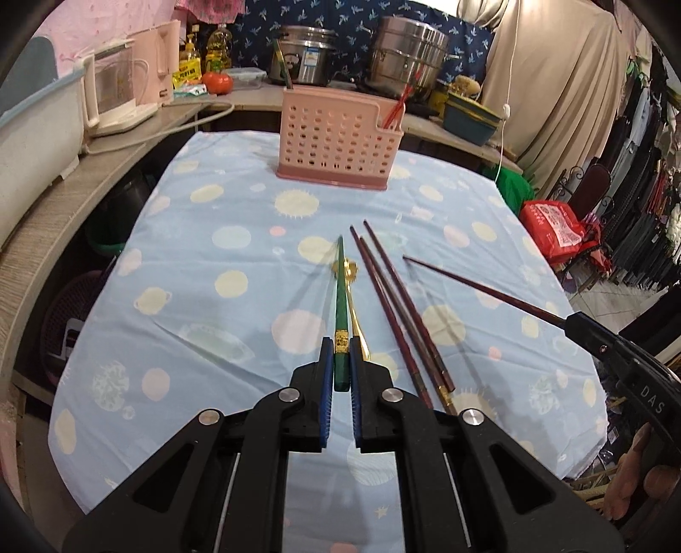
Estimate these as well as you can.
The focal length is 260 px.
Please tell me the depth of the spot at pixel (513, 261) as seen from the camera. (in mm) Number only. 369
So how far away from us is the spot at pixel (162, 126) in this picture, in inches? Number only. 14.3
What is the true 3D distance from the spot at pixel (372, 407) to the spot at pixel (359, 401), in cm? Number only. 0.4
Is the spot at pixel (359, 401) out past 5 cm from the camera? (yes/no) yes
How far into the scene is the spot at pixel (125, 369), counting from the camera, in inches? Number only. 6.5
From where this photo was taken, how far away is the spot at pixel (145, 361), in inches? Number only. 7.0
